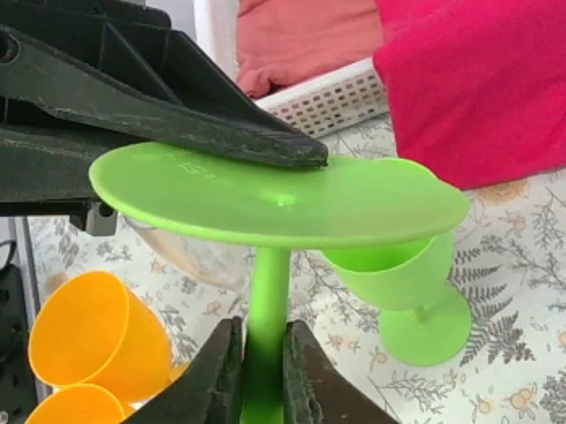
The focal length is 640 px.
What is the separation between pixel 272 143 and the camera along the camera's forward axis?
149 mm

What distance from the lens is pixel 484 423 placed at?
1.492ft

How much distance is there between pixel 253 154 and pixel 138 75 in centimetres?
4.6

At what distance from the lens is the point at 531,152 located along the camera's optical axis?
548 millimetres

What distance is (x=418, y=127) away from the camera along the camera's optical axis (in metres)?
0.56

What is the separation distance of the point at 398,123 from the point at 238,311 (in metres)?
0.22

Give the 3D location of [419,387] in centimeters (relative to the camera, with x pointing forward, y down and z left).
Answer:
(48.7, 13.6, -10.6)

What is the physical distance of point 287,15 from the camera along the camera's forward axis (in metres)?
0.70

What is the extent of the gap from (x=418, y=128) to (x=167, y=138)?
44.3 cm

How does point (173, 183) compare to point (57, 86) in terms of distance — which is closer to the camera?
point (173, 183)

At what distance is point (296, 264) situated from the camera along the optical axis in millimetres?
590

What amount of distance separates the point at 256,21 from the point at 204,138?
0.59 meters

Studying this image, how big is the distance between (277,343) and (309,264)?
0.45 meters

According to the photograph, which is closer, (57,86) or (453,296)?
(57,86)

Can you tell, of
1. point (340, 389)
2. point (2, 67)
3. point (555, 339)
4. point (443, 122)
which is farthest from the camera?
point (443, 122)

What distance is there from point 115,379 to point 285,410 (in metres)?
0.31

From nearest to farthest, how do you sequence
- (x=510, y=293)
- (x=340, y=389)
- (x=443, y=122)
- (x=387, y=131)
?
(x=340, y=389) < (x=510, y=293) < (x=443, y=122) < (x=387, y=131)

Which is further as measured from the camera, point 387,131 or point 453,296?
point 387,131

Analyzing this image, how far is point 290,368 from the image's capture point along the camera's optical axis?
0.12 meters

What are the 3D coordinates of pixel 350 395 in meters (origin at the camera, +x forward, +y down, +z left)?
(0.095, 0.028, -0.010)

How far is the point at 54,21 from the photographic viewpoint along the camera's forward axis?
17.1cm

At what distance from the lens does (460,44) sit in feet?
1.72

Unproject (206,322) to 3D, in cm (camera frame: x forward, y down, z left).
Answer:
(59.0, 10.4, 7.2)
